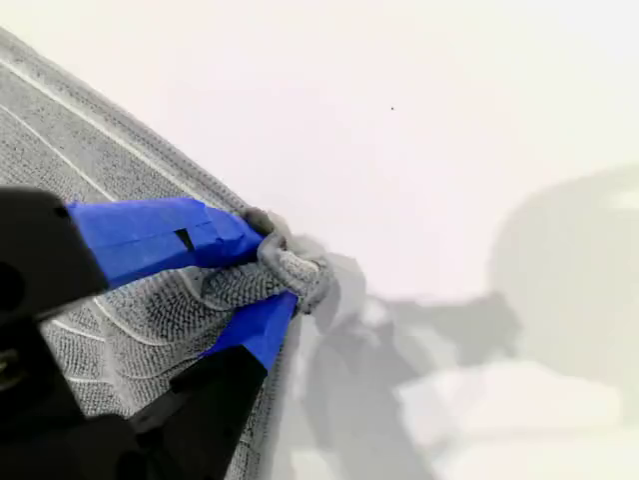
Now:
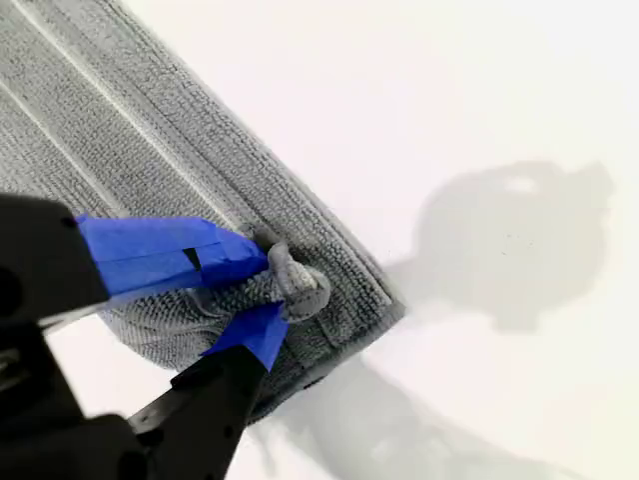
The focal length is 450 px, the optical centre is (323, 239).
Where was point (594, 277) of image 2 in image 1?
out of view
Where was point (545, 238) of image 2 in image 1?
out of view
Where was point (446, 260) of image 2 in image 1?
out of view
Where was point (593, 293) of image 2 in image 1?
out of view
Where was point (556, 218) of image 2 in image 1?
out of view
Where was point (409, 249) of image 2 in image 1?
out of view
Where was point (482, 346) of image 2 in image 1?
out of view
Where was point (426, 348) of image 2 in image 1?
out of view
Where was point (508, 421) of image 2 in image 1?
out of view
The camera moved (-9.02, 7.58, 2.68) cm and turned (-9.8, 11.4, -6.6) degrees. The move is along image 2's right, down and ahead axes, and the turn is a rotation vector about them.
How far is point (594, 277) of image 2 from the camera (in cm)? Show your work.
Same point in image 1: out of view, so can't triangulate
Estimated depth ≈ 14.6 cm
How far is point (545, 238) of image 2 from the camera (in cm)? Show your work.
Same point in image 1: out of view, so can't triangulate
Estimated depth ≈ 15.0 cm
